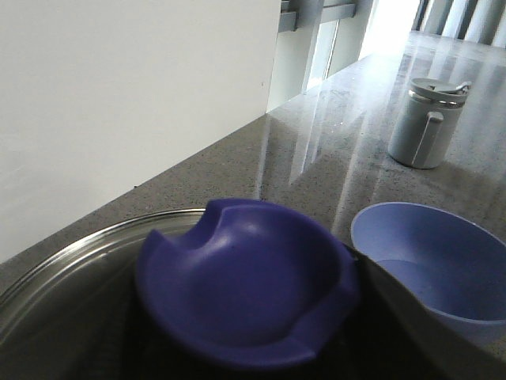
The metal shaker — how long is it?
approximately 136 mm
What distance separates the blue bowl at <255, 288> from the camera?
approximately 106 mm
